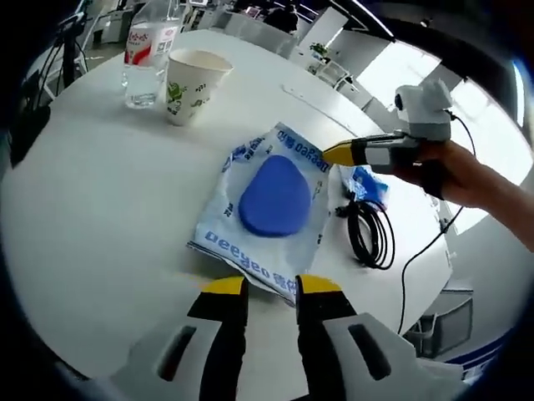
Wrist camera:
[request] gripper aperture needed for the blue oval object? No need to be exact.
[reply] 0.07 m
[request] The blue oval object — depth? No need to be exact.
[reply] 0.18 m
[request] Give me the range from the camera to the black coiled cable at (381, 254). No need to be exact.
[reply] 0.23 m
